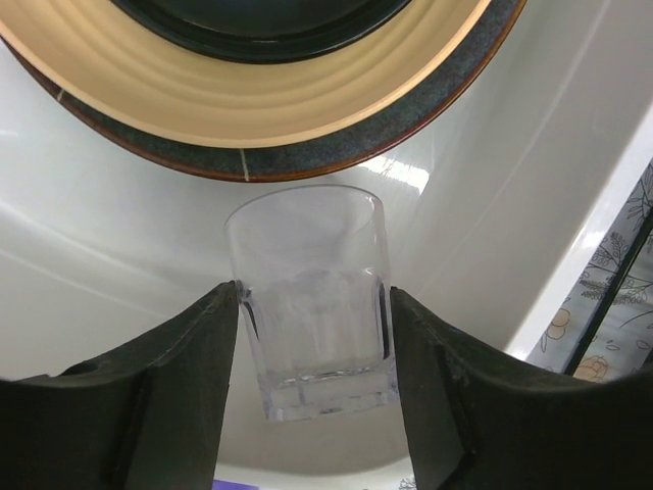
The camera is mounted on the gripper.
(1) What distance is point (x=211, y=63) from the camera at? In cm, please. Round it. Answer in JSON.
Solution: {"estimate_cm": 15}
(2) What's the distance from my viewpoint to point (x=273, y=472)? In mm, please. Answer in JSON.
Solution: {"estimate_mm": 133}
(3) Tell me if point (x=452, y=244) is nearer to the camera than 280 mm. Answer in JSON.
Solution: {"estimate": true}
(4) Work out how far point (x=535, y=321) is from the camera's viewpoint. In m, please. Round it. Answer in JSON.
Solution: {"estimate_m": 0.12}
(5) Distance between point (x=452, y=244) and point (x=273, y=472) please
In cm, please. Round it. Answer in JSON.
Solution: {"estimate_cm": 11}
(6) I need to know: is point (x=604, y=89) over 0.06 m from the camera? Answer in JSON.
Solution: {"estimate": true}
